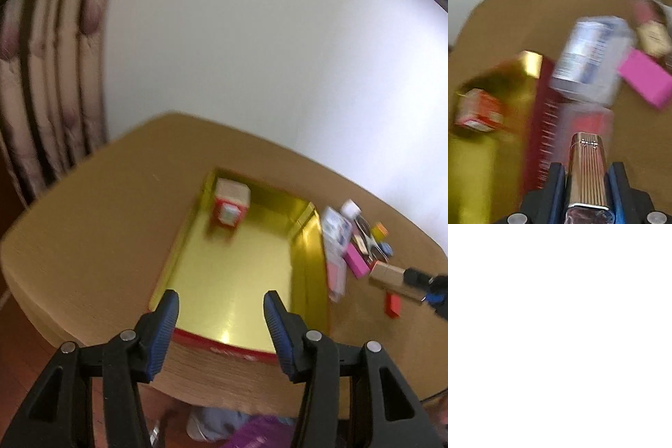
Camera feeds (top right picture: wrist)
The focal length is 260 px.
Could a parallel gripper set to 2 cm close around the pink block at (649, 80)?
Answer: No.
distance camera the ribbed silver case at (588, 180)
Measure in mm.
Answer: 101 mm or so.
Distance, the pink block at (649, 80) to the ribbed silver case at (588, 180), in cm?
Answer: Roughly 13.7 cm in a straight line.
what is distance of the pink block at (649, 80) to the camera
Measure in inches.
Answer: 8.5 in.
